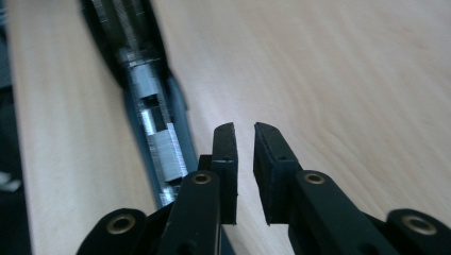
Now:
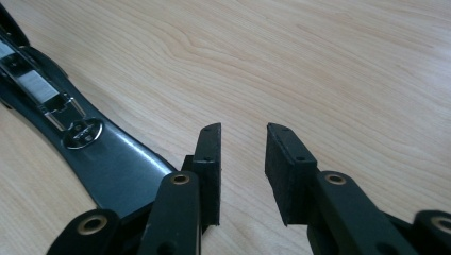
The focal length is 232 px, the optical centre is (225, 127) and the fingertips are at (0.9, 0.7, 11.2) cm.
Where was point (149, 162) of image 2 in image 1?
out of view
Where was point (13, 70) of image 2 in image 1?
[144, 102]
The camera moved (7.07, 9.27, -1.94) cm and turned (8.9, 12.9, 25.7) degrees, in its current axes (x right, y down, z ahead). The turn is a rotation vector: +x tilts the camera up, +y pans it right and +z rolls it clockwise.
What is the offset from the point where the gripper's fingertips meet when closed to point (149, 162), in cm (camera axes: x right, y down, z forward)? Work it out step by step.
In image 1: out of view, so can't triangulate
Depth by eye ≈ 15.6 cm
Right of the camera = (x − centre x) × depth ÷ focal length = (149 − 225) × 15.6 ÷ 232 = -5.1 cm
Down from the camera = (y − centre y) × depth ÷ focal length = (162 − 127) × 15.6 ÷ 232 = 2.4 cm
Offset = (right, down, depth) − fingertips = (-5.1, 2.4, 15.6) − (0.9, 0.7, 11.2) = (-6.0, 1.7, 4.4) cm
Would closing now pinch that exact spot? no
